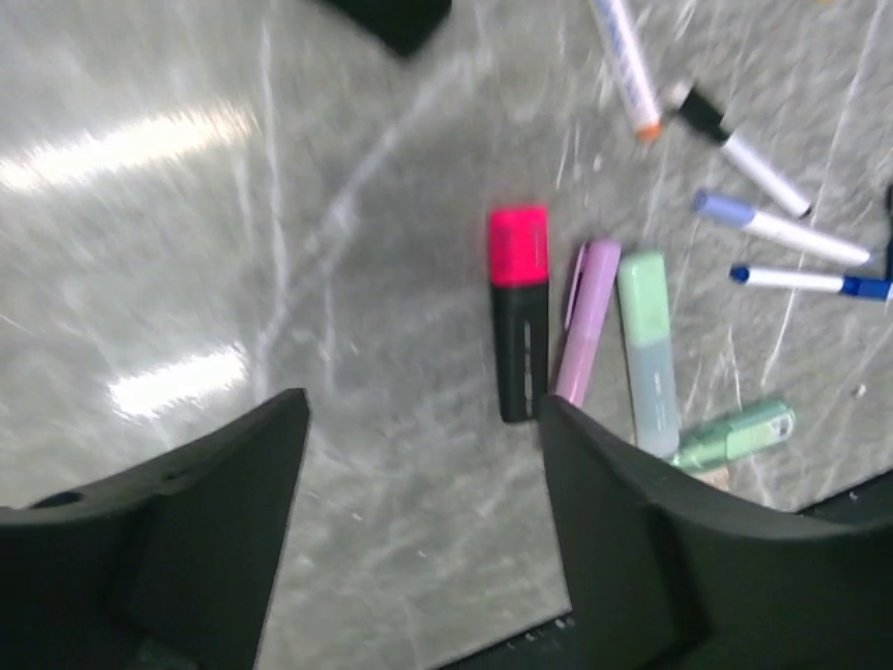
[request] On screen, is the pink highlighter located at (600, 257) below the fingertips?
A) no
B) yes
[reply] A)
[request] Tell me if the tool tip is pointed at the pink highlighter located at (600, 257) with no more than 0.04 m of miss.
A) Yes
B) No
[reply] B)
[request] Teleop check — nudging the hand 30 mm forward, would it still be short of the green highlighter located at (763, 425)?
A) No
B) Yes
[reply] B)
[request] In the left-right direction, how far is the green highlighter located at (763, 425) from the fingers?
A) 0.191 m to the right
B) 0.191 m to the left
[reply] A)
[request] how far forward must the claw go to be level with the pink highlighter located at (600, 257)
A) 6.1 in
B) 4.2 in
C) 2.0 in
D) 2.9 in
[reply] B)
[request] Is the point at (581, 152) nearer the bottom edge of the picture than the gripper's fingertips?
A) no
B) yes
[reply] A)
